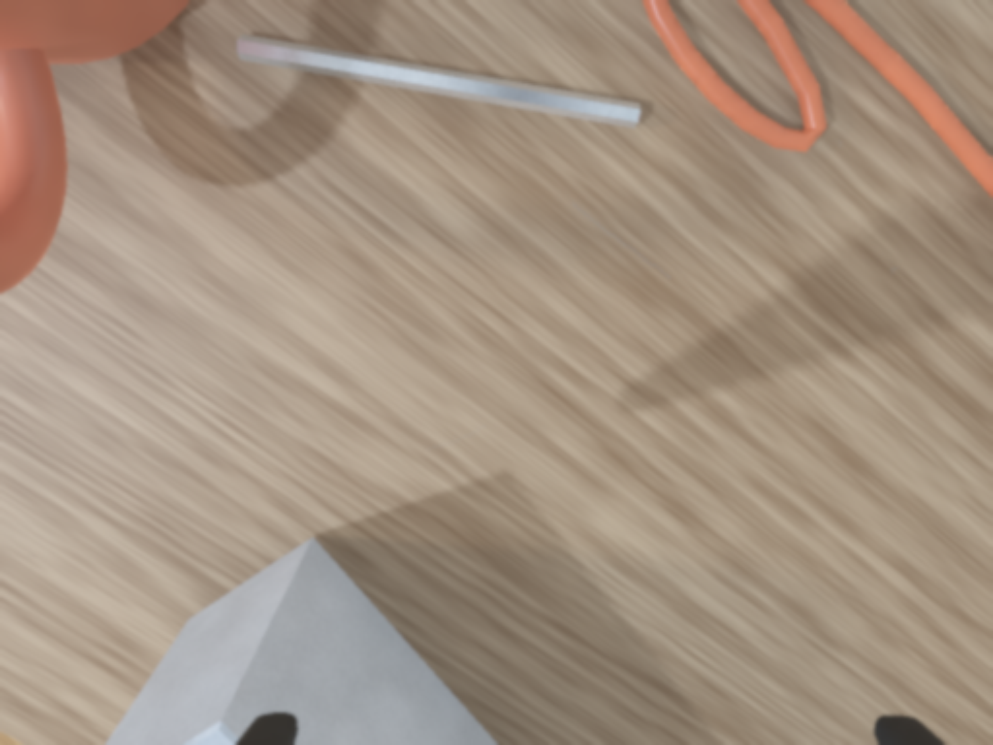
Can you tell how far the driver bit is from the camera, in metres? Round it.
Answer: 0.14 meters.
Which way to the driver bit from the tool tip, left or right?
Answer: It's left for the driver bit.
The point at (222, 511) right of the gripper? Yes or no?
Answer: no
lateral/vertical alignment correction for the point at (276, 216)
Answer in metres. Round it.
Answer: Just 0.06 meters to the left and 0.06 meters up.
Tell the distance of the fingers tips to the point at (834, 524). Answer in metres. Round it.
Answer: About 0.09 meters straight-line.
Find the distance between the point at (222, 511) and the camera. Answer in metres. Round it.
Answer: Roughly 0.17 meters.
